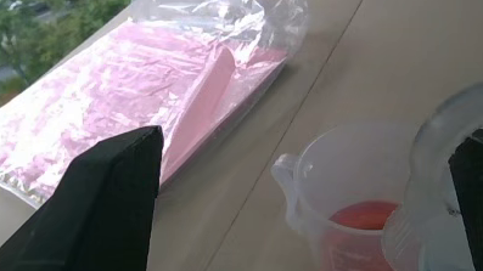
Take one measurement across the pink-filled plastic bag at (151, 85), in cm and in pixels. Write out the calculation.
Real size ≈ 33.0 cm
Endpoints: (19, 195), (256, 0)
Size in the image = sqrt((256 - 19)^2 + (195 - 0)^2) = 307 px
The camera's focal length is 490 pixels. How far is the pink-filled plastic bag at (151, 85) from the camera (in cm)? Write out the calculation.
Distance from the camera = focal length * real size / size in the image = 490 * 33.0 / 307 = 52.7 cm
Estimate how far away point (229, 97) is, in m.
0.495
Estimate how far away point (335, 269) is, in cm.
28.1
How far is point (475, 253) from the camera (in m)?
0.093
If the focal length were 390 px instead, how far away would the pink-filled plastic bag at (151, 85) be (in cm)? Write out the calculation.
Distance from the camera = focal length * real size / size in the image = 390 * 33.0 / 307 = 41.9 cm
